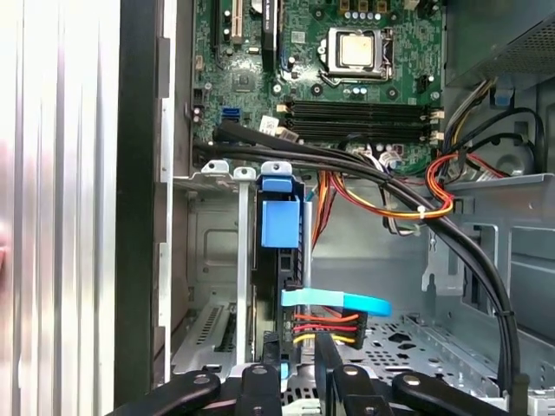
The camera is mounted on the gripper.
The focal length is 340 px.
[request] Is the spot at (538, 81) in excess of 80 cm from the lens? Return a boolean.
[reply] False
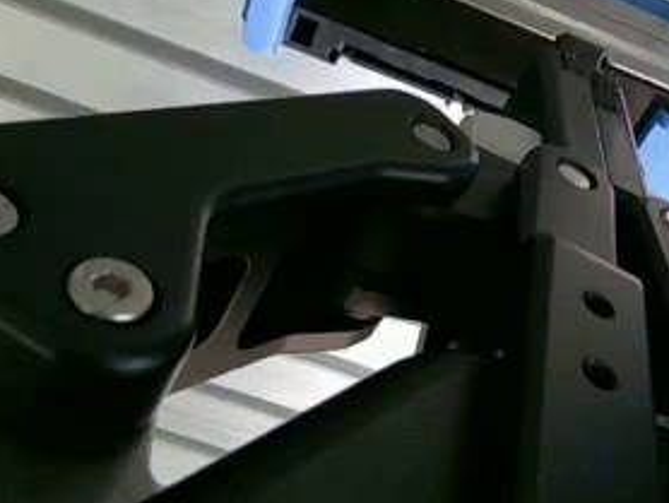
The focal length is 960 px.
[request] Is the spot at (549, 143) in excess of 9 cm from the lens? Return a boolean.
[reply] True
